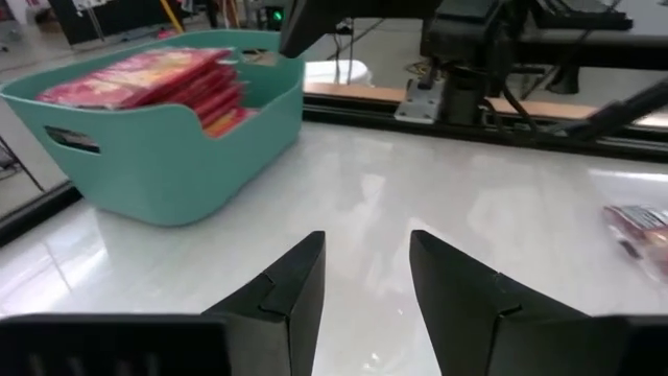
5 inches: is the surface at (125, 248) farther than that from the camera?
Yes
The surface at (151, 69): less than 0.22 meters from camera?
No
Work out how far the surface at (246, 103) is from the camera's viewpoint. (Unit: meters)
About 0.473 meters.
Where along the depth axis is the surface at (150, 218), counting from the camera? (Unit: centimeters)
Around 29.5 centimeters.
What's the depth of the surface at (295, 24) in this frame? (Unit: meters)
Roughly 0.235 meters.
